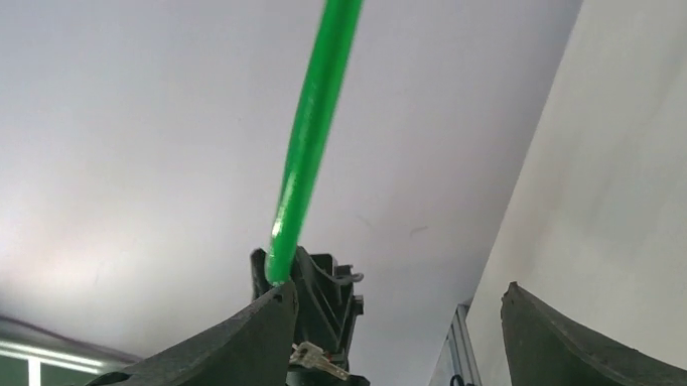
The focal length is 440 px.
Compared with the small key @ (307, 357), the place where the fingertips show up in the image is higher.
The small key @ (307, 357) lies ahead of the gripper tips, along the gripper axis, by 2 inches.
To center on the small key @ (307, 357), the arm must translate left.
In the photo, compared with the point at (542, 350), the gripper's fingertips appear higher.
